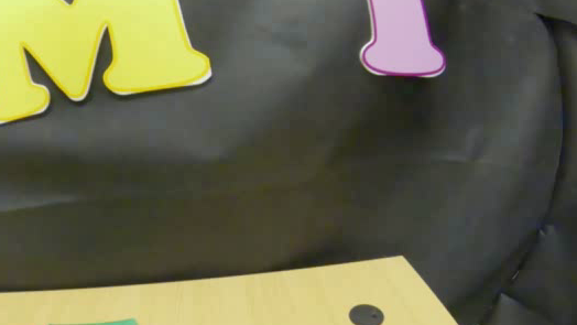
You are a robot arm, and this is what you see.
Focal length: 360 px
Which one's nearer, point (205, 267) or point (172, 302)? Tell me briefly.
For point (205, 267) versus point (172, 302), closer to the camera is point (172, 302).

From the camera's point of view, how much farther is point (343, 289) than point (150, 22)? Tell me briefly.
Behind point (150, 22), at a greater camera distance, sits point (343, 289), by 9.9 centimetres.

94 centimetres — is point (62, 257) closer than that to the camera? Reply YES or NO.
YES

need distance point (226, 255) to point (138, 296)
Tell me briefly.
distance from point (226, 255) to point (138, 296) is roughly 17.2 centimetres

